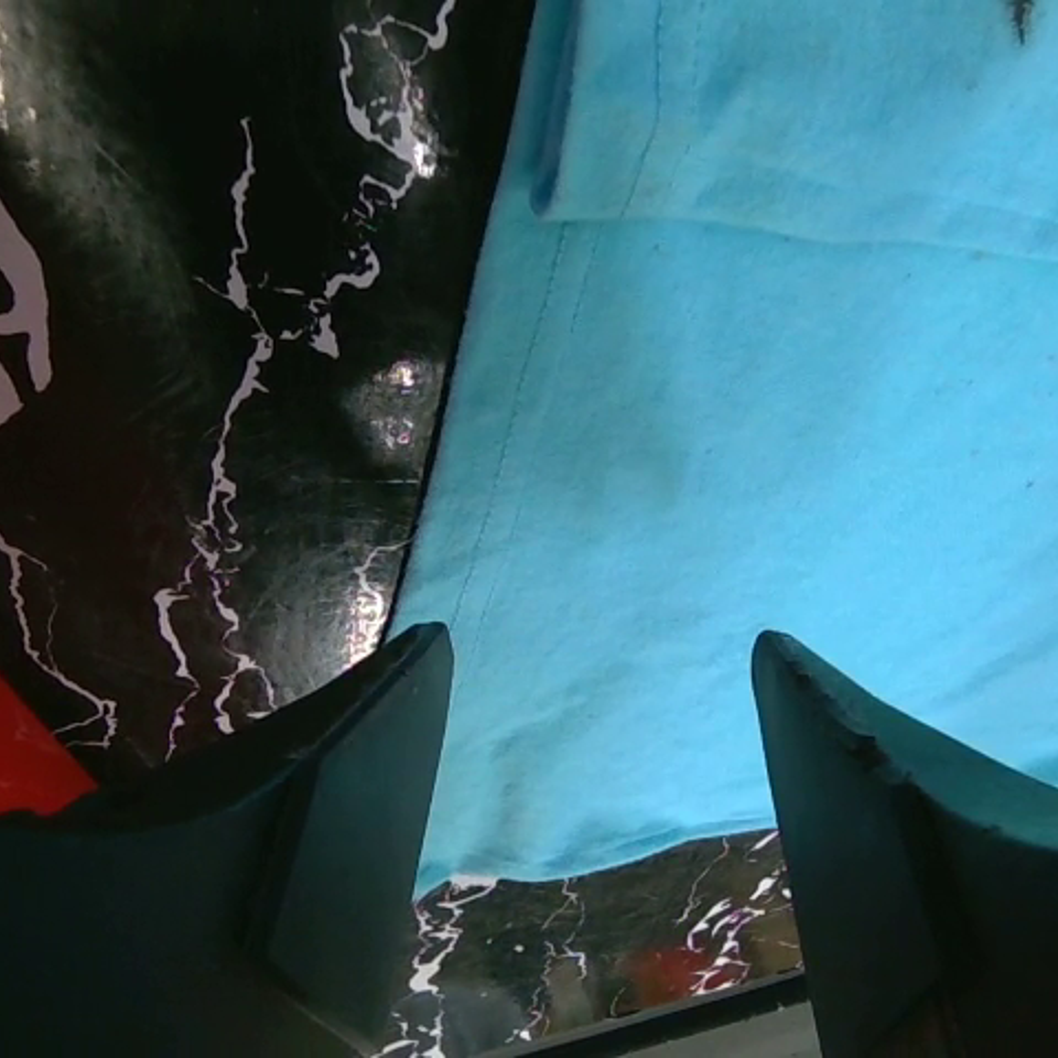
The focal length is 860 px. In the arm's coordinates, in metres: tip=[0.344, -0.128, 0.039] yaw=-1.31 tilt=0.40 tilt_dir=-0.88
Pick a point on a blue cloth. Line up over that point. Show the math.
Blue cloth: at (889, 340)
Where the gripper would land: (552, 551)
Error right in the picture ≈ 0.068 m
Error up in the picture ≈ 0.036 m
Picture right, in the arm's axes = (cos(yaw), sin(yaw)) = (cos(-1.31), sin(-1.31)) = (0.258, -0.966)
Picture up, in the arm's axes = (-sin(yaw), cos(yaw)) = (0.966, 0.258)
Move = error right × picture right + error up × picture up = 0.068 × (0.258, -0.966) + 0.036 × (0.966, 0.258) = (0.052, -0.056) m
New position = tip + move = (0.344, -0.128) + (0.052, -0.056) = (0.396, -0.184) m
Length of the move = √(0.052² + (-0.056)²) = 0.076 m
Lined up before the move (within 0.02 m)? 0.076 ≥ 0.02, so no
